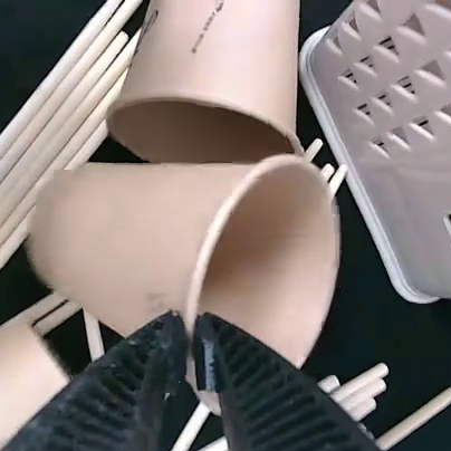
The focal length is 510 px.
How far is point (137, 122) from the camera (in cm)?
21.6
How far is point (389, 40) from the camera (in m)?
0.19
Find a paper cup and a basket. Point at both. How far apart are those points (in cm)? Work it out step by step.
Paper cup: pixel (208, 95), depth ≈ 17.5 cm
Basket: pixel (449, 103), depth ≈ 17.7 cm
Gap in the image plane ≈ 8.4 cm
Depth gap = 17.7 − 17.5 = 0.2 cm
Total distance = √(gap in the image plane² + depth gap²) = √(8.4² + 0.2²) = 8.4 cm
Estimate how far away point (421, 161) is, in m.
0.21
